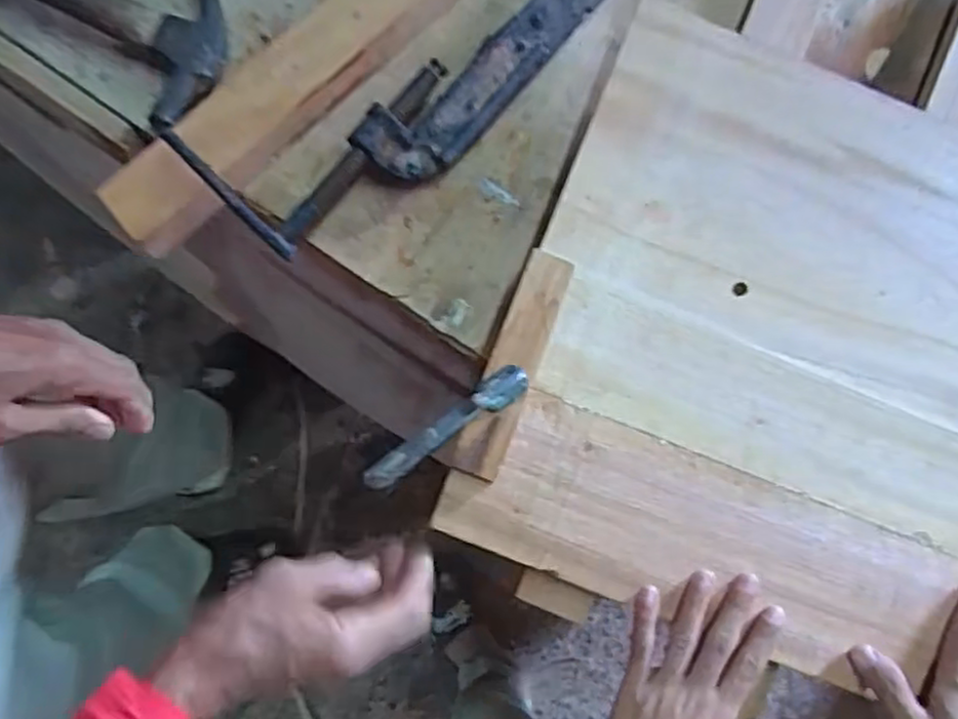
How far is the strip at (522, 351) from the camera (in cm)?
48.4
